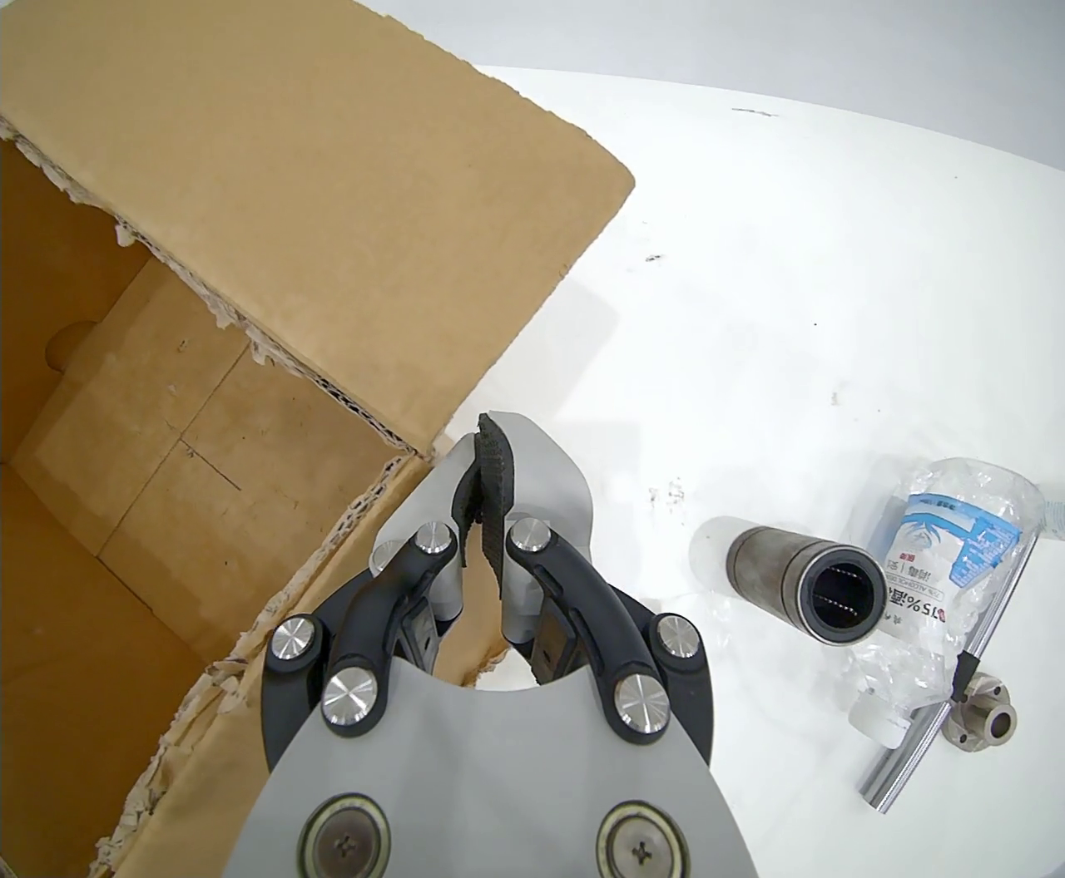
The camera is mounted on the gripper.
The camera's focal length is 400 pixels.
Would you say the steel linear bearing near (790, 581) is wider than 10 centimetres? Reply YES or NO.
NO
